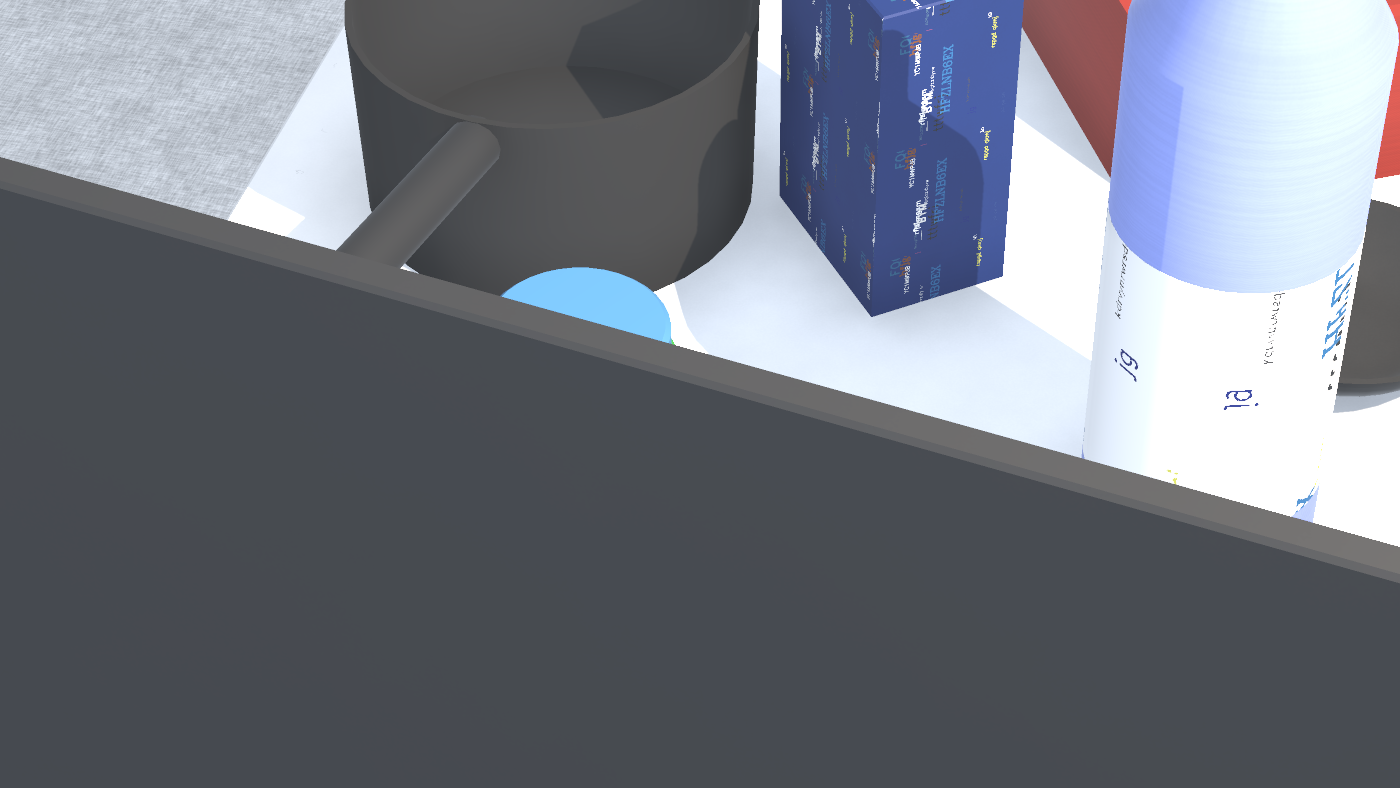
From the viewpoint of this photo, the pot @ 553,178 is 47.5 inches away.
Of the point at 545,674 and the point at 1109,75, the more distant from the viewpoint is the point at 1109,75.
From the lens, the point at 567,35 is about 53.6 inches away.
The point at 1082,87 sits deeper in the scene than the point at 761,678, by 30.1 inches.
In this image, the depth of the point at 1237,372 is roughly 41.2 inches.
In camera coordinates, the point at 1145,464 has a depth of 42.9 inches.
